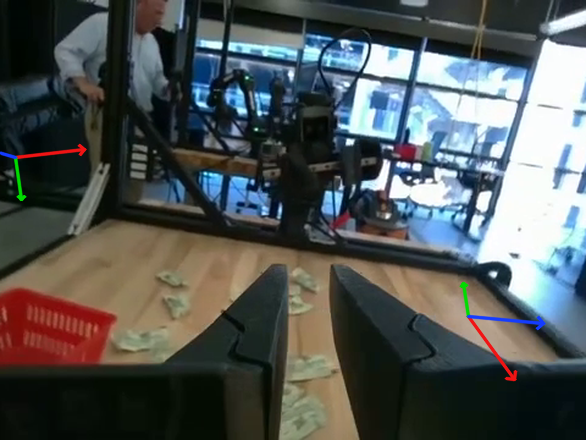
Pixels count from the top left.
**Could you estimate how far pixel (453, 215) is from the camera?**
That's 13.1 feet.

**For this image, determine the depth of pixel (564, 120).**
It's roughly 12.9 feet from the lens.

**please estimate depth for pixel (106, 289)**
The depth is 1.6 feet.

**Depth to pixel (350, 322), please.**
Around 0.3 feet.

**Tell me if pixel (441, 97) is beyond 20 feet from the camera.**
No

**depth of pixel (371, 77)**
It's roughly 12.9 feet from the lens.

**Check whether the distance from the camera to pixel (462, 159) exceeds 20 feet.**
No

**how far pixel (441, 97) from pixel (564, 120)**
Approximately 3.9 feet.

